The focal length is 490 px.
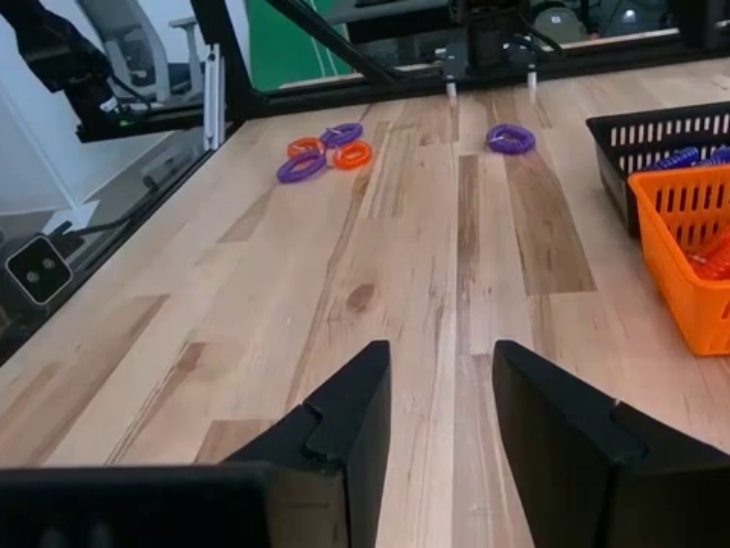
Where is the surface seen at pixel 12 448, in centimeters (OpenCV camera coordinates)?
(-20.0, 9.9, 29.4)

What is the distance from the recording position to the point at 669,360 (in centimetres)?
24.3

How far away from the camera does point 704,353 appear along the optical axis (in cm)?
23.3

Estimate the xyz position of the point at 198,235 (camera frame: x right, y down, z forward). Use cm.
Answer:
(-15.2, -3.6, 46.7)

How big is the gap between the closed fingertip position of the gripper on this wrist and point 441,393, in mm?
158

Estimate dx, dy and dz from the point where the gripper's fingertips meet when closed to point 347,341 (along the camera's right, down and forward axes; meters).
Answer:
(-0.029, 0.023, 0.198)

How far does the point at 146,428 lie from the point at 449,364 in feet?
0.565

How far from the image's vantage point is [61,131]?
1.963 meters

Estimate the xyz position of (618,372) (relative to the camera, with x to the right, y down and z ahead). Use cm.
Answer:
(13.0, 5.0, 24.4)

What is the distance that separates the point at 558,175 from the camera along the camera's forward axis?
421 millimetres

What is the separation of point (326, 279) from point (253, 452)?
306mm

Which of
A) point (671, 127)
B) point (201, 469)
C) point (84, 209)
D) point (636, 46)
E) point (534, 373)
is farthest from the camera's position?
point (84, 209)

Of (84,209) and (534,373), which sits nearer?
(534,373)

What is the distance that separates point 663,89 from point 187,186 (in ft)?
1.806

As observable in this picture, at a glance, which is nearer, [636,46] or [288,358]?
[288,358]

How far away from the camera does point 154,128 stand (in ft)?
2.575

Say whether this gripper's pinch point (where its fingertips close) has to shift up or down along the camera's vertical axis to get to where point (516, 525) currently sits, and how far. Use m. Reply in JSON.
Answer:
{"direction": "down", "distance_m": 0.083}

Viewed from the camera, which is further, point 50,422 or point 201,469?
point 50,422

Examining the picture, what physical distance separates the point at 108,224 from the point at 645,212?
48.3 centimetres

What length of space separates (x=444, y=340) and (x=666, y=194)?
0.525ft

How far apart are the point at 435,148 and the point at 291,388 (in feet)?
1.089

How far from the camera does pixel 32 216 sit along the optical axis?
6.598 feet

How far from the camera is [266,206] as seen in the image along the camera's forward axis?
48.7 centimetres

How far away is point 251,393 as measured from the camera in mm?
288

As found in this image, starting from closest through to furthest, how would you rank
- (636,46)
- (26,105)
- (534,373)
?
(534,373) → (636,46) → (26,105)

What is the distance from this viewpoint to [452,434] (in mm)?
237

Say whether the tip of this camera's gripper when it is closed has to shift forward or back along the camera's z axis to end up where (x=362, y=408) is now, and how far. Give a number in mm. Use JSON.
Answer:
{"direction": "back", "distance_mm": 35}
